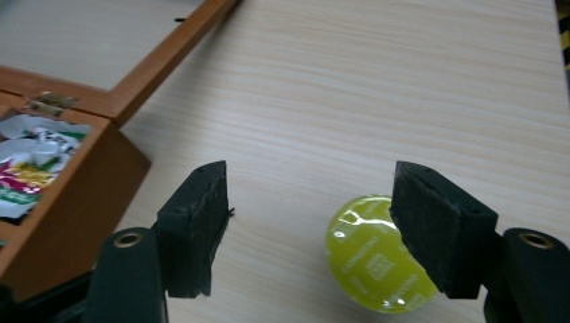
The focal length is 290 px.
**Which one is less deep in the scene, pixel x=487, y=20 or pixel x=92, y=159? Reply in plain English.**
Between pixel x=487, y=20 and pixel x=92, y=159, the one more in the foreground is pixel x=92, y=159.

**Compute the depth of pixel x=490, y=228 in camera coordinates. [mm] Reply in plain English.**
The distance from the camera to pixel x=490, y=228 is 65 mm.

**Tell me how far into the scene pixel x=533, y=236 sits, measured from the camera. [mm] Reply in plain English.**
From the viewpoint of this photo, pixel x=533, y=236 is 64 mm away.

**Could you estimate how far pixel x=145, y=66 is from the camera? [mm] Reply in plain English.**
From the viewpoint of this photo, pixel x=145, y=66 is 189 mm away.

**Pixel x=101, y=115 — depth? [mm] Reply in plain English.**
Seen from the camera, pixel x=101, y=115 lies at a depth of 161 mm.

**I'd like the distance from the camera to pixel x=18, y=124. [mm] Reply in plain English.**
Pixel x=18, y=124 lies at roughly 164 mm from the camera.

